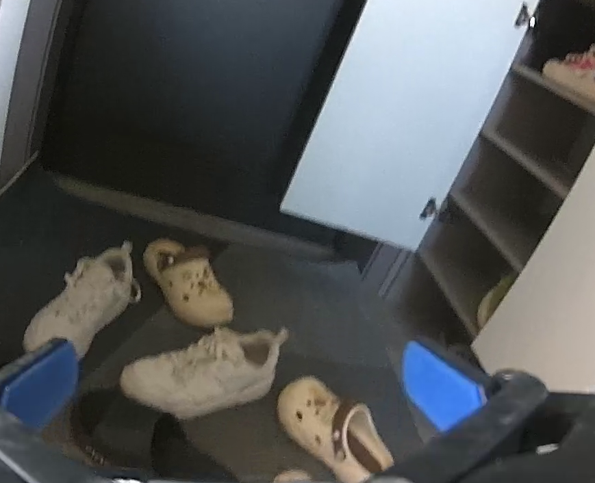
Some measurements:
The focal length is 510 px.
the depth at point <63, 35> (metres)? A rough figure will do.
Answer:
About 0.97 metres.
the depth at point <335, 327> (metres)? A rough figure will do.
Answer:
About 1.16 metres.
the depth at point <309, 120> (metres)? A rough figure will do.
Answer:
About 1.30 metres.
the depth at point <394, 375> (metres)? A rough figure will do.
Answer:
About 1.10 metres.
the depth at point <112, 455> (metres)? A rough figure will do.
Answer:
About 0.62 metres.
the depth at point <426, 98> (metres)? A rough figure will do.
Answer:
About 1.10 metres.
